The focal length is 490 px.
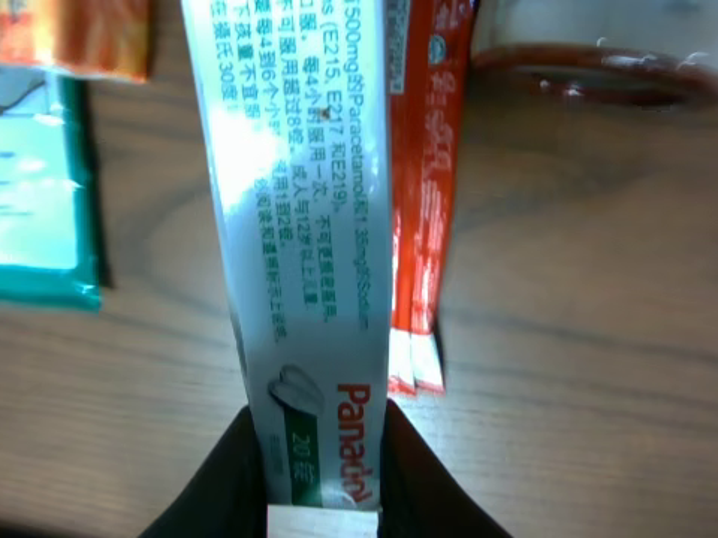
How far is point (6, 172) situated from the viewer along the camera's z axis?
18.0cm

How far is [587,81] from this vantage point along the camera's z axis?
131mm

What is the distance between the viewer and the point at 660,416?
0.191 metres

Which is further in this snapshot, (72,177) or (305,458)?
(72,177)

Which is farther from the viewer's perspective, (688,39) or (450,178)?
(450,178)

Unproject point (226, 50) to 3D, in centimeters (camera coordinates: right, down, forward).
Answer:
(-1.5, -2.5, 5.5)

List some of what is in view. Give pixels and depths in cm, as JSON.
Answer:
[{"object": "long white-and-red cardboard box", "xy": [311, 224], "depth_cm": 6.3}]

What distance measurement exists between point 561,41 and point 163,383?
7.71 inches

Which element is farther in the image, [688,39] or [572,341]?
[572,341]

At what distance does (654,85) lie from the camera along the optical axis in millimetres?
117

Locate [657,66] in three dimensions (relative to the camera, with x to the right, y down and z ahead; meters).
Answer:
(0.061, -0.042, 0.106)

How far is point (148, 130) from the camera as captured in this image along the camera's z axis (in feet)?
0.611

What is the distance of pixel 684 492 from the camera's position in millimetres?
197

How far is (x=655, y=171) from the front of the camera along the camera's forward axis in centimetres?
17.2

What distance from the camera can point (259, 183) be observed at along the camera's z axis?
60 mm

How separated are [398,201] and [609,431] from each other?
0.122 metres

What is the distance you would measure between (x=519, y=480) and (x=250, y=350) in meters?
0.172

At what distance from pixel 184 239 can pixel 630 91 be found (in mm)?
159
